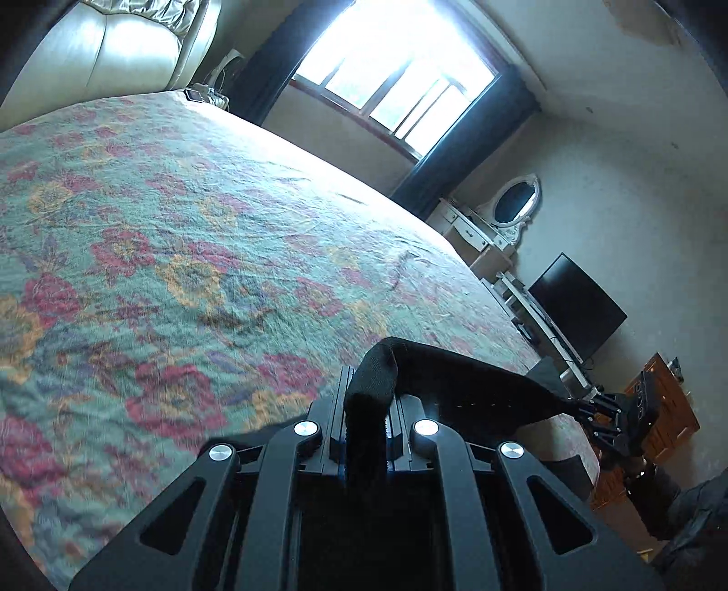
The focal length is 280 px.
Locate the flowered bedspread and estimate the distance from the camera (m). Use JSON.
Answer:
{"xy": [182, 237], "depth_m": 0.271}

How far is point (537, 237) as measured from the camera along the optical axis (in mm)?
2425

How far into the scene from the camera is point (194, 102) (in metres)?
0.811

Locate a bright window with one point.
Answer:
[401, 82]

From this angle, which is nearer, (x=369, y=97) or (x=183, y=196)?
(x=183, y=196)

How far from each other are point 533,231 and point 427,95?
203.0 cm

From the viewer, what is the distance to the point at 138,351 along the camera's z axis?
154 millimetres

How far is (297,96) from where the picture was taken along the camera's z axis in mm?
2255

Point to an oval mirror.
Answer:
[514, 209]

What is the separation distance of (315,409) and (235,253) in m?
0.288

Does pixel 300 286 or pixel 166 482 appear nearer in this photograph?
pixel 166 482

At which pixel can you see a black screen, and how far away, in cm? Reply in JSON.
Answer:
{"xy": [578, 305], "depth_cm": 169.7}

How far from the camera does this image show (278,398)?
21.7 centimetres

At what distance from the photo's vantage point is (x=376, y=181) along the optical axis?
3.083 meters

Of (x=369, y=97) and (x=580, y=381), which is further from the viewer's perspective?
(x=369, y=97)

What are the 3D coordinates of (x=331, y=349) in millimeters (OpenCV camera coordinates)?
(-39, 52, 308)

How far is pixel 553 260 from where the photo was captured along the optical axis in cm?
221.5

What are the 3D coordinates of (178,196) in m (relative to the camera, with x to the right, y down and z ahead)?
(-0.280, -0.159, 0.321)

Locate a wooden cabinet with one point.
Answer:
[669, 409]

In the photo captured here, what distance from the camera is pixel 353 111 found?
8.381ft

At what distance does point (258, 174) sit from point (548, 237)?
274.7cm

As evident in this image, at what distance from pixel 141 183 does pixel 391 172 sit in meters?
3.182
